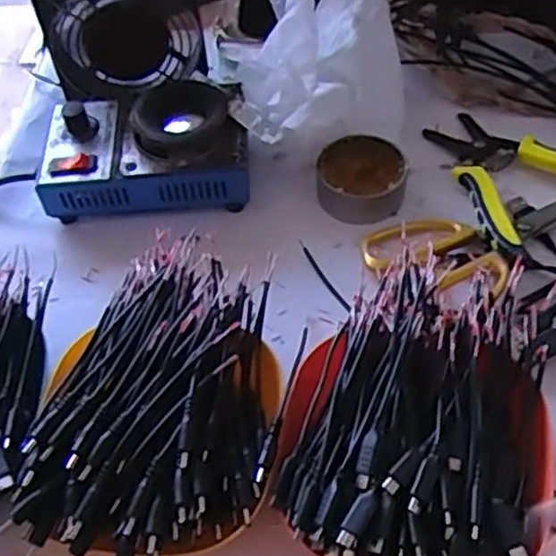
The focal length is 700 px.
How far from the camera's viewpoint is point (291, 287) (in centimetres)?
47.2

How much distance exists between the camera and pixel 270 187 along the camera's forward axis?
0.542 metres

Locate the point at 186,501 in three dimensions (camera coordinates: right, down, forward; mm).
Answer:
(-44, 108, 334)

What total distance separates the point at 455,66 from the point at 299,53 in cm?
12.6

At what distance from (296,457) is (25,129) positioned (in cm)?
39.1

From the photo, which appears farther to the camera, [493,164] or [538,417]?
[493,164]

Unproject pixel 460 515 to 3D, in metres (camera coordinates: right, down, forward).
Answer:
(0.085, 0.111, 0.327)

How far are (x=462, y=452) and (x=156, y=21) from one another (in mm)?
443

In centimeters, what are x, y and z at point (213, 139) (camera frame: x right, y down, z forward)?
(-4.6, -9.8, 50.2)

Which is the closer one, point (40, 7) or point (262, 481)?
point (262, 481)

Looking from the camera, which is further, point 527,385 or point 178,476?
point 527,385

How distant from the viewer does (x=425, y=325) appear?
38.0cm

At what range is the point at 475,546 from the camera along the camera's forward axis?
322 millimetres

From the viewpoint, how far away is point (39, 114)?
1.978ft

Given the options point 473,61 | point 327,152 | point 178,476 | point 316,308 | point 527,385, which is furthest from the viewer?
point 473,61

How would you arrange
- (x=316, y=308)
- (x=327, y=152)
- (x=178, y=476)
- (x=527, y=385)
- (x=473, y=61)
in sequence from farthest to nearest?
(x=473, y=61)
(x=327, y=152)
(x=316, y=308)
(x=527, y=385)
(x=178, y=476)

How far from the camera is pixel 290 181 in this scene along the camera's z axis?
54.4 centimetres

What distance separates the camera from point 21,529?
1.126ft

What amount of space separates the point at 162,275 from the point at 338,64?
21.5 cm

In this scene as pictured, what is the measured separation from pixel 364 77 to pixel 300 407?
263mm

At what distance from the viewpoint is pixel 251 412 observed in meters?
0.385

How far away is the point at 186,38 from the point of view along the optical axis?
0.579 m

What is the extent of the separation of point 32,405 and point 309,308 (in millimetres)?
184
